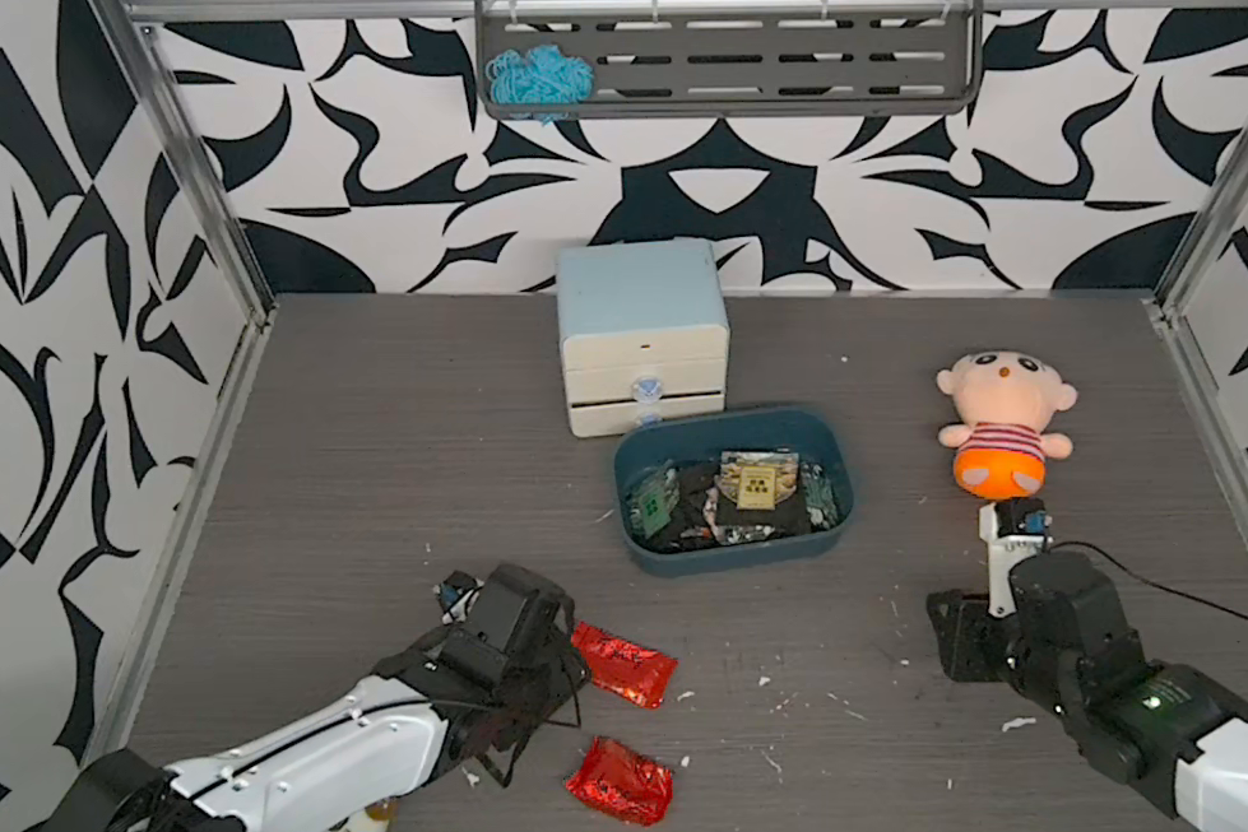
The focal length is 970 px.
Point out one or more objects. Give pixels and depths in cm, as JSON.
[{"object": "pink plush doll", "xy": [1003, 442], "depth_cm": 101.1}, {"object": "blue crocheted cloth", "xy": [543, 79], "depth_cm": 92.5}, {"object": "blue white drawer box", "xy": [646, 330], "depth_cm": 98.4}]
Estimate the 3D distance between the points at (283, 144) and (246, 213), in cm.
11.4
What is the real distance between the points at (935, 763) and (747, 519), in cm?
27.8
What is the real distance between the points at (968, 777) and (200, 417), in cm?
94.1
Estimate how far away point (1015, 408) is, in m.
1.029
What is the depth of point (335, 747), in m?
0.541
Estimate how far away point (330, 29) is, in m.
0.987
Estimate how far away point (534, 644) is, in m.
0.716
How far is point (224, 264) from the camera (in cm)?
118.1
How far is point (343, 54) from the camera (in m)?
1.010
